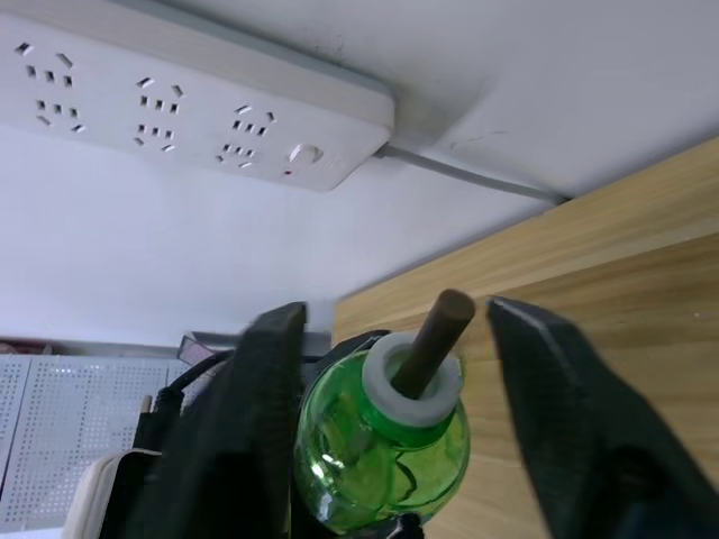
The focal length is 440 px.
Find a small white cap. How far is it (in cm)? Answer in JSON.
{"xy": [422, 412], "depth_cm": 8.4}
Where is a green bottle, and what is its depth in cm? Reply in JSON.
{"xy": [380, 454], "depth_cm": 9.0}
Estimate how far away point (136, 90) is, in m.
0.185
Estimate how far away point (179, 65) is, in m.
0.172
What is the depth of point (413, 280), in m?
0.509
